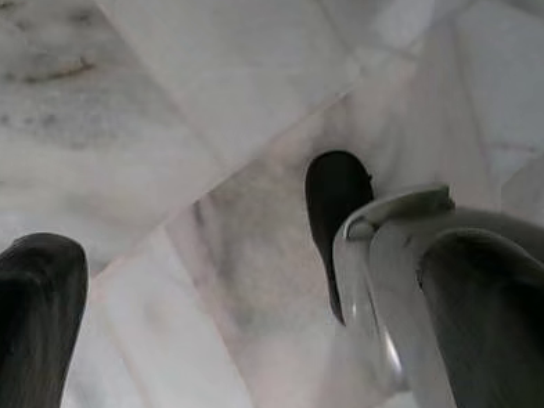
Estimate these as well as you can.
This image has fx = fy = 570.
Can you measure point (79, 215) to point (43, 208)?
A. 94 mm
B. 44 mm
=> B
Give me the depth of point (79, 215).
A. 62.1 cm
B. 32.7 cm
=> A
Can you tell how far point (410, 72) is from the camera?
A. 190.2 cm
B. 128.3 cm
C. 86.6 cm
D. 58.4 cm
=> D
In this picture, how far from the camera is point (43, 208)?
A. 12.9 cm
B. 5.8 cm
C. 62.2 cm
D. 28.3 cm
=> C
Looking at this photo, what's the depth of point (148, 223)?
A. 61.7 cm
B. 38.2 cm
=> A
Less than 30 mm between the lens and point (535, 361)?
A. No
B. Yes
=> A
